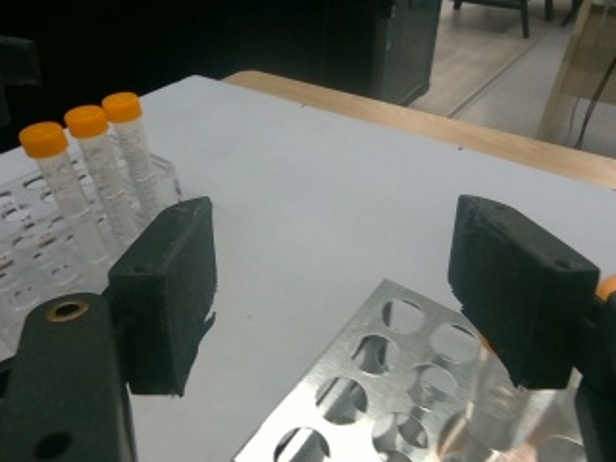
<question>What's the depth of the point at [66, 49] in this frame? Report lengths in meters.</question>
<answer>Approximately 0.737 m.</answer>
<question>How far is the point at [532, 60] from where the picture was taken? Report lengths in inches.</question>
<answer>The camera is 106.8 in from the point at [532, 60].</answer>
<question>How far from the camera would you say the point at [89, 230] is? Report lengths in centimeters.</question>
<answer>25.2 cm or so.</answer>
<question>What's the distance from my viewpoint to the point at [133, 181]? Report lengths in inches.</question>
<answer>10.9 in.</answer>
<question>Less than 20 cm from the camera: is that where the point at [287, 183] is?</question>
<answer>no</answer>
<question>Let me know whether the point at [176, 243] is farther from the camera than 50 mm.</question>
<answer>yes</answer>
